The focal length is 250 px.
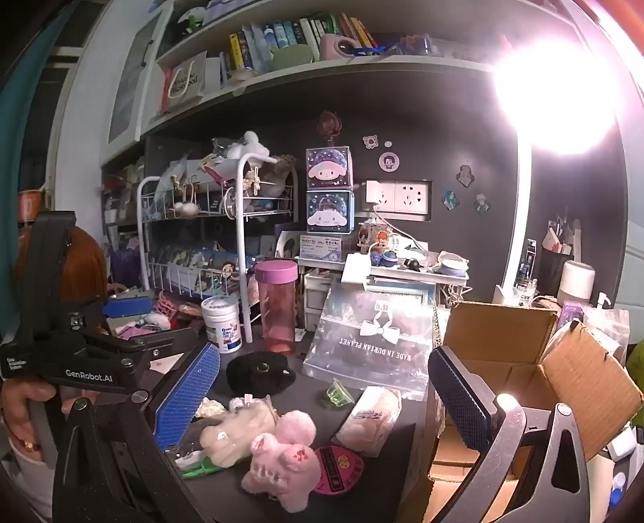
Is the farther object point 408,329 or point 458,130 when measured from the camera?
point 458,130

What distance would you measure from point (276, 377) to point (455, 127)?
2.101 feet

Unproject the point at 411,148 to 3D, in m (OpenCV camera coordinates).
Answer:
(0.216, -0.302, 0.511)

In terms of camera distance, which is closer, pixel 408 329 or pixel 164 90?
pixel 408 329

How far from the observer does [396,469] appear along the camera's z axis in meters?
0.204

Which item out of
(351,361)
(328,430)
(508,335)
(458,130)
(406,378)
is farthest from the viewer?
(458,130)

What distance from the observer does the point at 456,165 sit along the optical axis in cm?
48.3

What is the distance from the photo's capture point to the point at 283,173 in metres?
0.566

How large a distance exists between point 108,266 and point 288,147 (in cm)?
65.8

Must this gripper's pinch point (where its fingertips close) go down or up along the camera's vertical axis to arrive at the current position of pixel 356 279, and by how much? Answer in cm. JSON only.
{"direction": "up", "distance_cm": 2.7}

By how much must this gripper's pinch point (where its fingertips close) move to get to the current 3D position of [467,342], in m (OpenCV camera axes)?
(0.150, 0.034, 0.088)

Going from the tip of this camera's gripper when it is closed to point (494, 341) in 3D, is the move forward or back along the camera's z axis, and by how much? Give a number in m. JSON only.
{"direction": "forward", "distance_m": 0.077}

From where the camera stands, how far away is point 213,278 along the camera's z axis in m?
0.502

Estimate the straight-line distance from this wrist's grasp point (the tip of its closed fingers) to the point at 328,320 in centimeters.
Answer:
29.6

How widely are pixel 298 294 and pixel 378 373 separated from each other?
0.237 m

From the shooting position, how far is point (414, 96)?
0.382 metres

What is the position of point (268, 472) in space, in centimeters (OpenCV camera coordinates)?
(-5.0, 18.6, 17.4)

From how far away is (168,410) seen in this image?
60mm

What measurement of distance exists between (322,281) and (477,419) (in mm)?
433

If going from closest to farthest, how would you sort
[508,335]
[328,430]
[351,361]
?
[508,335]
[328,430]
[351,361]

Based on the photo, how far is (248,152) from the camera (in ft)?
1.431

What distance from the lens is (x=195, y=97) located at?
40.3 cm

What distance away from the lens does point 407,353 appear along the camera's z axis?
37.4 cm

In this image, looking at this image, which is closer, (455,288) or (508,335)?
(508,335)

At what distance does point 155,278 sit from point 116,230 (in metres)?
0.294

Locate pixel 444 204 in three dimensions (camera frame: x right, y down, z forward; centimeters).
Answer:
(29.3, -16.7, 52.0)

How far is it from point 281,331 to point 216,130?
23.95 inches
